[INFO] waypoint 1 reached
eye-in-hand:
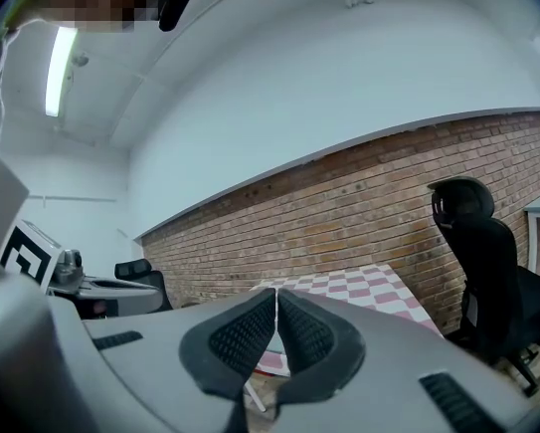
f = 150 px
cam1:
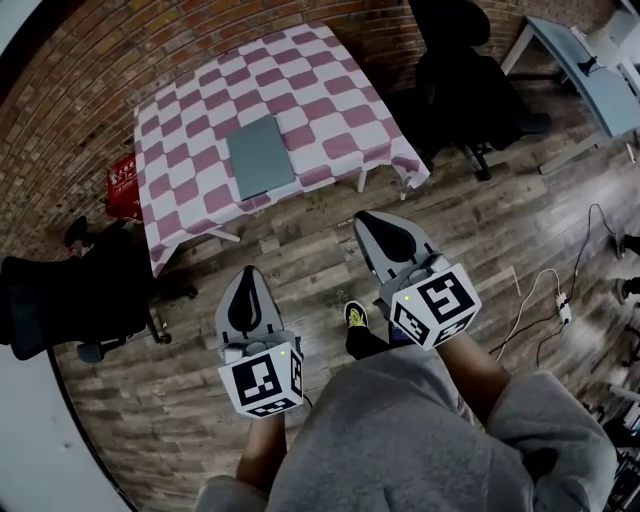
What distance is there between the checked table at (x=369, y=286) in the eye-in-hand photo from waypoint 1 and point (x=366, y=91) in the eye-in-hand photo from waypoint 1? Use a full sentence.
A string stretched from the checked table at (x=369, y=286) in the eye-in-hand photo from waypoint 1 to point (x=366, y=91) in the eye-in-hand photo from waypoint 1 would measure 1.003 m.
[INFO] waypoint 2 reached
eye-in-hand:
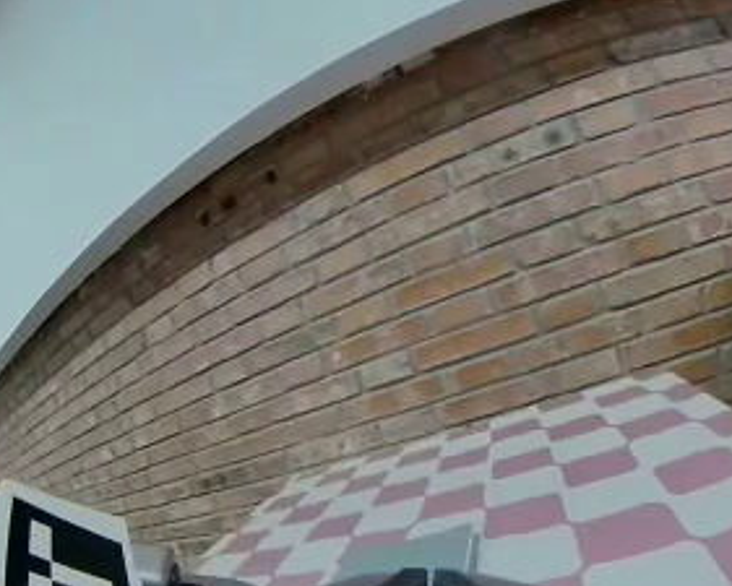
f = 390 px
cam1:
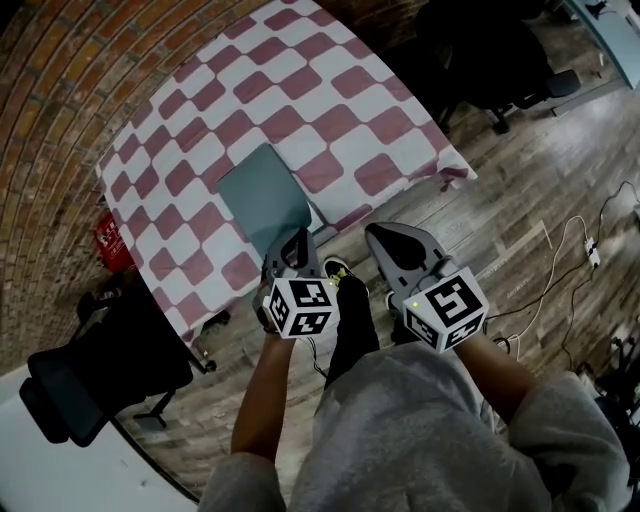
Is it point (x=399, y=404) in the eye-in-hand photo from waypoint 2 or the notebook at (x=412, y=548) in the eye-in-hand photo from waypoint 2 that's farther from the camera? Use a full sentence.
Of the pair point (x=399, y=404) in the eye-in-hand photo from waypoint 2 and the notebook at (x=412, y=548) in the eye-in-hand photo from waypoint 2, the one farther out is point (x=399, y=404) in the eye-in-hand photo from waypoint 2.
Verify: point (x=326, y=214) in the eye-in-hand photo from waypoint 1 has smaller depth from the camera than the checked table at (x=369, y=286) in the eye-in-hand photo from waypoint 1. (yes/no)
No
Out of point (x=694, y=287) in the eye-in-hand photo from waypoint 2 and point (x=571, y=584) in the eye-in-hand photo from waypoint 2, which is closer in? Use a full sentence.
For point (x=694, y=287) in the eye-in-hand photo from waypoint 2 versus point (x=571, y=584) in the eye-in-hand photo from waypoint 2, closer to the camera is point (x=571, y=584) in the eye-in-hand photo from waypoint 2.
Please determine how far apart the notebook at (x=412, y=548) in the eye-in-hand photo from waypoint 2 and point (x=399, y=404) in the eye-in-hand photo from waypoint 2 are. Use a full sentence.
The direct distance between the notebook at (x=412, y=548) in the eye-in-hand photo from waypoint 2 and point (x=399, y=404) in the eye-in-hand photo from waypoint 2 works out to 0.415 m.
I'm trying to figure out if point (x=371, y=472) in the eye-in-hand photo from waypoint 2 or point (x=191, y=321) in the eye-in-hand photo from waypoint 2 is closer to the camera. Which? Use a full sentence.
Comparing point (x=371, y=472) in the eye-in-hand photo from waypoint 2 and point (x=191, y=321) in the eye-in-hand photo from waypoint 2, the smaller distance from the camera belongs to point (x=371, y=472) in the eye-in-hand photo from waypoint 2.
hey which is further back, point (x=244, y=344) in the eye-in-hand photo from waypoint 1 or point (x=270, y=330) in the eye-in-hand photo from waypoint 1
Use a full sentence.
Between point (x=244, y=344) in the eye-in-hand photo from waypoint 1 and point (x=270, y=330) in the eye-in-hand photo from waypoint 1, the one lying at greater depth is point (x=270, y=330) in the eye-in-hand photo from waypoint 1.
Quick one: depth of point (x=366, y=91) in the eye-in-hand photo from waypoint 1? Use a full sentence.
Point (x=366, y=91) in the eye-in-hand photo from waypoint 1 lies at roughly 0.593 m from the camera.
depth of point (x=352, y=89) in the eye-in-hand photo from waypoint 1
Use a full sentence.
Point (x=352, y=89) in the eye-in-hand photo from waypoint 1 lies at roughly 0.627 m from the camera.
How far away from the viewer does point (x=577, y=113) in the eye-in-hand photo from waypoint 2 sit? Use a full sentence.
Measured from the camera, point (x=577, y=113) in the eye-in-hand photo from waypoint 2 is 0.630 m away.
